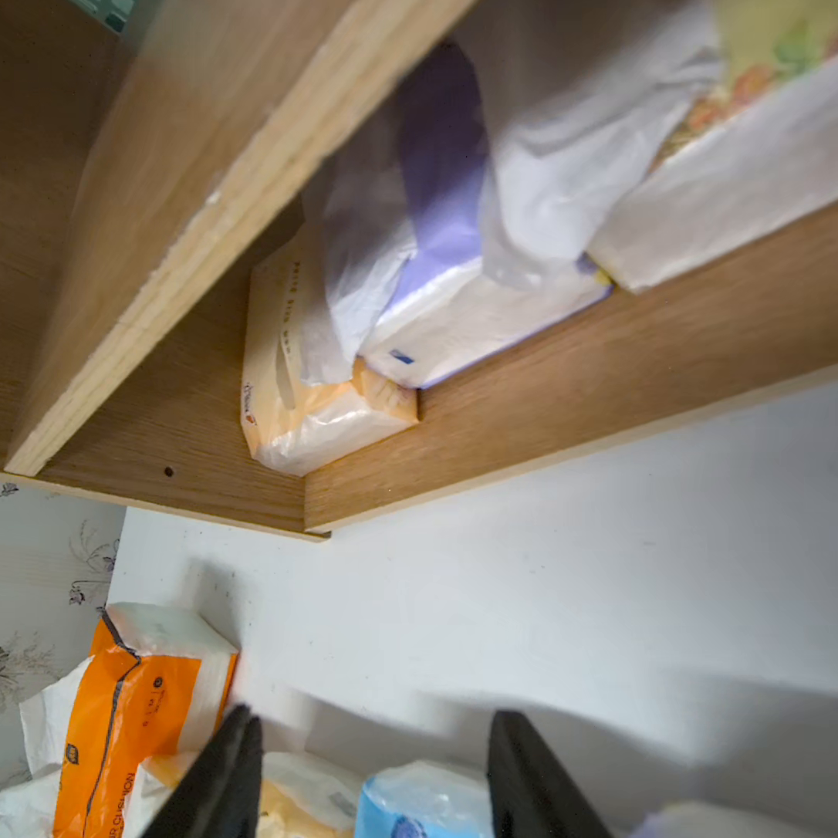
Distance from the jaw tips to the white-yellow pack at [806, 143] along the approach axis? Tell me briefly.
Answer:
Roughly 8.1 cm ahead of the tips.
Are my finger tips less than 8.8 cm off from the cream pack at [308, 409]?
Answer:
Nope
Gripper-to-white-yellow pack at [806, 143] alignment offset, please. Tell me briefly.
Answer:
Roughly 10.7 cm to the right and 9.3 cm up.
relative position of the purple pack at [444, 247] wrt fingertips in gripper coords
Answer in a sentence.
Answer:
It needs 2.6 cm to the right, 6.5 cm up and 11.9 cm forward.
